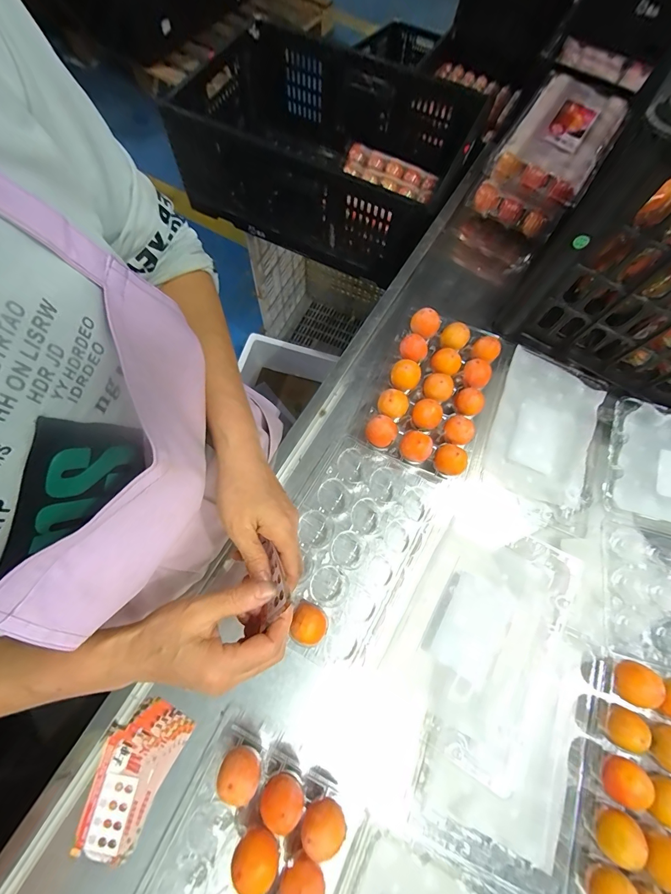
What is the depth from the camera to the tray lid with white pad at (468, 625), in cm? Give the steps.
Edges: (526, 509), (439, 746)
Actual size across the line of sight ≈ 27.3 cm
Size in the image = √((526 - 439)² + (746 - 509)²) = 252 px
Focal length ≈ 360 px
Depth = focal length · actual size / size in the image = 360 · 27.3 / 252 = 39.0 cm
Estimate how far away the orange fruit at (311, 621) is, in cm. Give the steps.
Edges: (305, 600), (305, 646)
Actual size across the line of sight ≈ 5.0 cm
Size in the image = 646 - 600 = 46 px
Depth = focal length · actual size / size in the image = 360 · 5.0 / 46 = 39.1 cm
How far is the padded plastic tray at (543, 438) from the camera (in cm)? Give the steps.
Edges: (564, 369), (526, 498)
Actual size across the line of sight ≈ 18.5 cm
Size in the image = √((564 - 526)² + (498 - 369)²) = 134 px
Depth = focal length · actual size / size in the image = 360 · 18.5 / 134 = 49.7 cm
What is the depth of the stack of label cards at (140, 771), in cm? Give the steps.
Edges: (166, 701), (88, 858)
Actual size across the line of sight ≈ 17.3 cm
Size in the image = √((166 - 88)² + (858 - 701)²) = 175 px
Depth = focal length · actual size / size in the image = 360 · 17.3 / 175 = 35.6 cm
